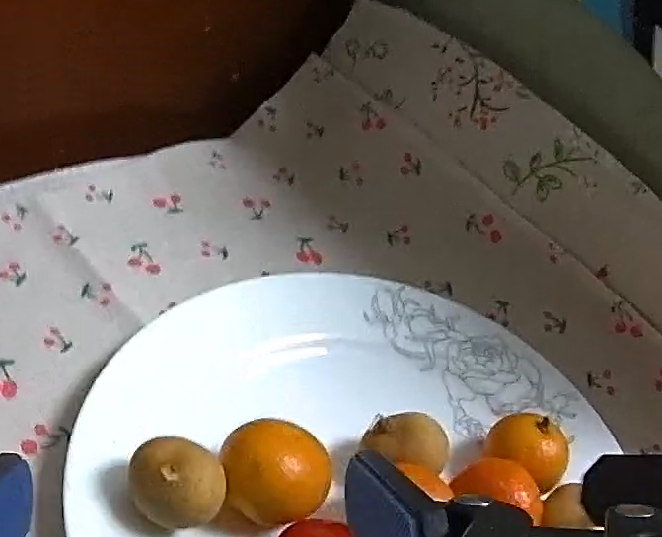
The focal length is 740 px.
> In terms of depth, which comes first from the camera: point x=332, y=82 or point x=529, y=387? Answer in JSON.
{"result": "point x=529, y=387"}
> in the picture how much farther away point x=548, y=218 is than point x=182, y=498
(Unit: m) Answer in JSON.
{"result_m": 0.129}
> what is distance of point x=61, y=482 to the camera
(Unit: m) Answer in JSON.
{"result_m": 0.215}
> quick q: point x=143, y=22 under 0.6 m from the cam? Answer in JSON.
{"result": true}
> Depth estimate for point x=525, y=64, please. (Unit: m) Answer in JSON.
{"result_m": 0.327}
